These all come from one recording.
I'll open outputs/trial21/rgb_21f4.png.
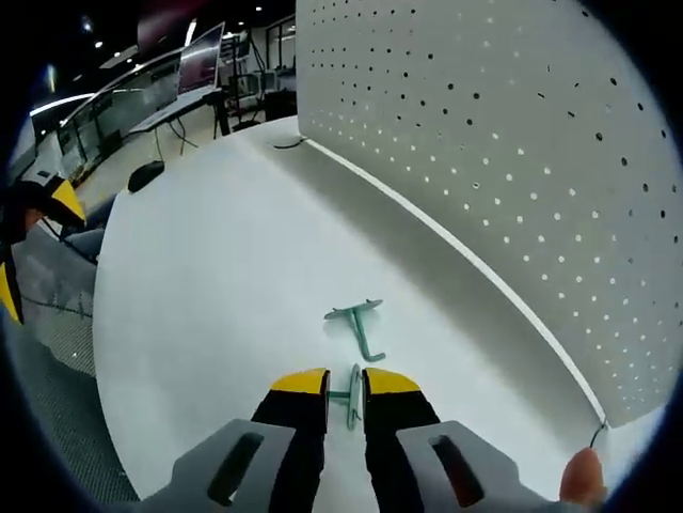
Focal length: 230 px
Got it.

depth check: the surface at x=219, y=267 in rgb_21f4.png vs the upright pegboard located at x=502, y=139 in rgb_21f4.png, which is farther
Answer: The surface at x=219, y=267 in rgb_21f4.png
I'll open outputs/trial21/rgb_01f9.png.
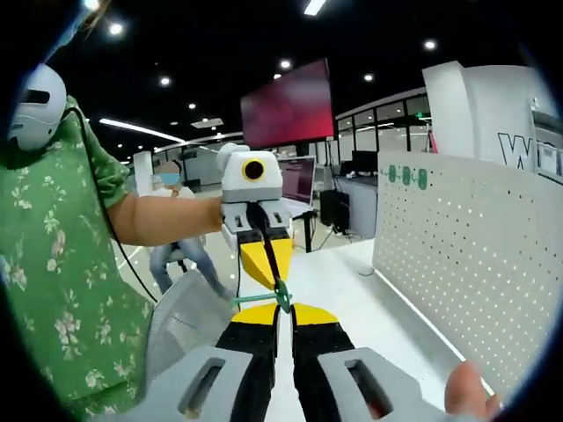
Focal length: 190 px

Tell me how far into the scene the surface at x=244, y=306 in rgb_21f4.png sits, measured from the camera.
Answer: 17.2 centimetres
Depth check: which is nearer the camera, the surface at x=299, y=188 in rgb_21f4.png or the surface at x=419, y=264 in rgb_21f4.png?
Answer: The surface at x=419, y=264 in rgb_21f4.png
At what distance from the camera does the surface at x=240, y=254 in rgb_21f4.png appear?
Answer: 20.5 centimetres
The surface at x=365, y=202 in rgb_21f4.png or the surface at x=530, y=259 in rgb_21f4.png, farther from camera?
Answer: The surface at x=365, y=202 in rgb_21f4.png
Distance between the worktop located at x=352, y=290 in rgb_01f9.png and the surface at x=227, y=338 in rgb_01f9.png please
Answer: 48.9 centimetres
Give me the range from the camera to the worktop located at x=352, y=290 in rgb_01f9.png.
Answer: 47.3 centimetres
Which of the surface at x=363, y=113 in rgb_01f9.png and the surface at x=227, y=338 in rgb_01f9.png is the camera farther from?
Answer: The surface at x=363, y=113 in rgb_01f9.png
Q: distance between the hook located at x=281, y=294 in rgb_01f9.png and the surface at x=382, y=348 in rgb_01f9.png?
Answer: 32.8 centimetres
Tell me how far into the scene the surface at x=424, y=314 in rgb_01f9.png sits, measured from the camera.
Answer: 30.7 centimetres
